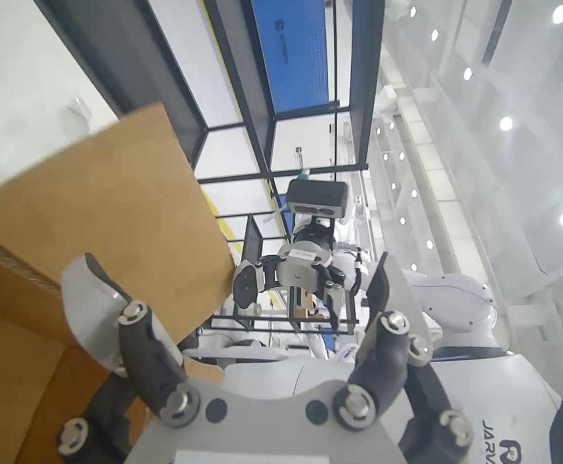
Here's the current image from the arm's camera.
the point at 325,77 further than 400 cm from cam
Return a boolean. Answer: false
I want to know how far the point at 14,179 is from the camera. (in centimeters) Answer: roughly 10.1 cm
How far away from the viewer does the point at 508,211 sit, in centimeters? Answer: roughly 398.2 cm
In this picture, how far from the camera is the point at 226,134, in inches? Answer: roughly 93.8 in
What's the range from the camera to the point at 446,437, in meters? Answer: roughly 0.060 m
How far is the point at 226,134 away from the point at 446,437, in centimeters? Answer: roughly 261.6 cm
